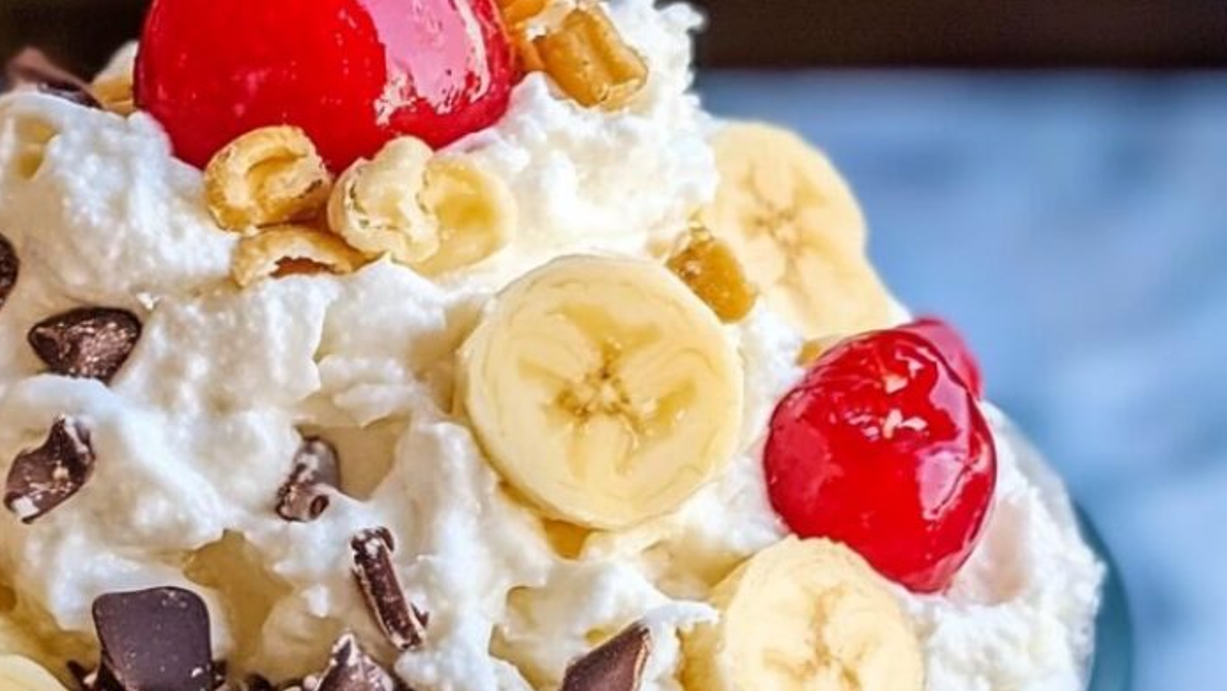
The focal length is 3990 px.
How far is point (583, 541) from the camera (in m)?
0.38
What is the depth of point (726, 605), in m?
0.38
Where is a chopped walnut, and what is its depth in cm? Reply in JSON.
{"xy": [266, 179], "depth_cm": 38.6}
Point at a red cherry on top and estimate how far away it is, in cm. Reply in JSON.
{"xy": [321, 22], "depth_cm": 39.1}
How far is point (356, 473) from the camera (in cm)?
38.4
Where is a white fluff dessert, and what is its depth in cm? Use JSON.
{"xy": [326, 610], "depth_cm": 37.1}
